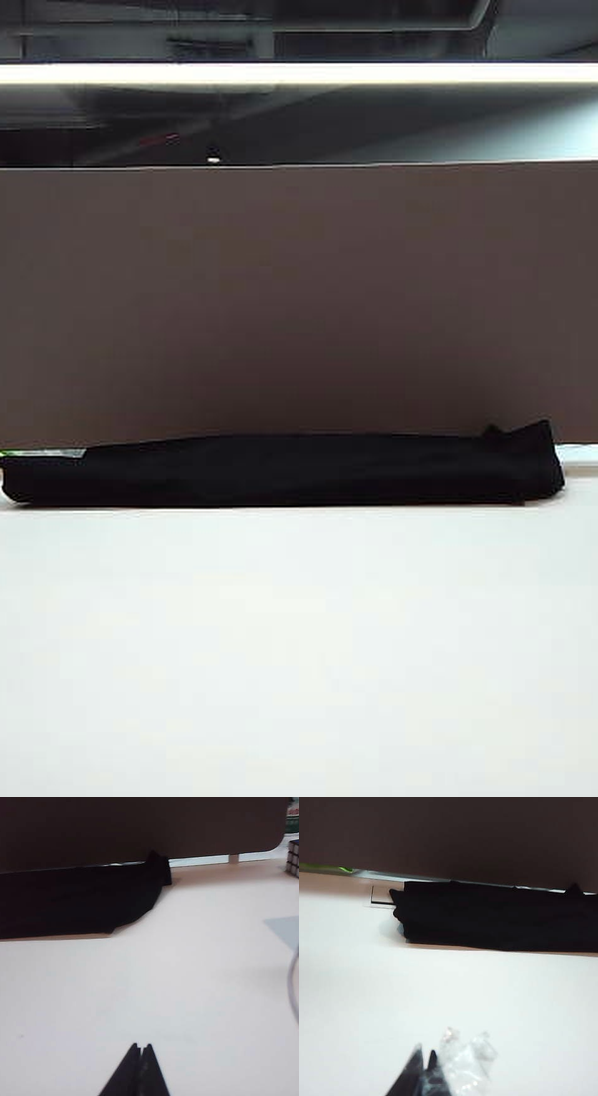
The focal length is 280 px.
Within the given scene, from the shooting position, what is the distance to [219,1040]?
0.25m

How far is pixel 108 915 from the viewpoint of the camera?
0.47 meters

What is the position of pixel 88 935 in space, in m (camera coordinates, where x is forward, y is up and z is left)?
(0.444, 0.018, 0.094)

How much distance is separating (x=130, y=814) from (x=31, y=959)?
0.35 meters

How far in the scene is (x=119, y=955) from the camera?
15.25 inches

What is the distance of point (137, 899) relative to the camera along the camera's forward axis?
1.695ft

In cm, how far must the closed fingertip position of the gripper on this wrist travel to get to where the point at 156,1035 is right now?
17.7

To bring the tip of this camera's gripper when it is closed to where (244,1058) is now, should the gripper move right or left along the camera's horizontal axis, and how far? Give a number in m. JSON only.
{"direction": "right", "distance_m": 0.082}

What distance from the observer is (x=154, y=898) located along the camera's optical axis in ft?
1.70

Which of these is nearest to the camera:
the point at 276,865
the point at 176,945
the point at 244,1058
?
the point at 244,1058

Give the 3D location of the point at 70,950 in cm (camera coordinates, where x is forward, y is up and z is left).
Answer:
(41.4, -0.6, 11.3)

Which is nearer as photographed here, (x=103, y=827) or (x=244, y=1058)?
(x=244, y=1058)

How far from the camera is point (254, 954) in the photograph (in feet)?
1.15

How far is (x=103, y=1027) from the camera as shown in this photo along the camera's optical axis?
286 millimetres

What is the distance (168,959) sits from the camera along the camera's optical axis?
365mm

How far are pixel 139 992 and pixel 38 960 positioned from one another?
0.17m

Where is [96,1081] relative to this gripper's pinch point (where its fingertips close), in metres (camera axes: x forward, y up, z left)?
(0.142, -0.074, 0.041)

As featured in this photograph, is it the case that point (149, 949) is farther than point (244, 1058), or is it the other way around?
point (149, 949)

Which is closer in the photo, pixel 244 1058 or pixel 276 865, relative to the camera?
pixel 244 1058

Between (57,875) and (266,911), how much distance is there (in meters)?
0.44

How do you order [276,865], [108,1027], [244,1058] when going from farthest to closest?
1. [276,865]
2. [108,1027]
3. [244,1058]

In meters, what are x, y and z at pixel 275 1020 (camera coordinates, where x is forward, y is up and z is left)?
(0.261, -0.070, -0.118)

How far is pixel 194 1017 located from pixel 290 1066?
92 millimetres

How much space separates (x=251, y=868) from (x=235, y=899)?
0.520ft

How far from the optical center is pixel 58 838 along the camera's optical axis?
2.068ft

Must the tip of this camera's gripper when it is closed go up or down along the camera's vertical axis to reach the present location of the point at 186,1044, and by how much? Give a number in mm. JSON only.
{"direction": "down", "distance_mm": 51}

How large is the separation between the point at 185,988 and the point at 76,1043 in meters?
0.12
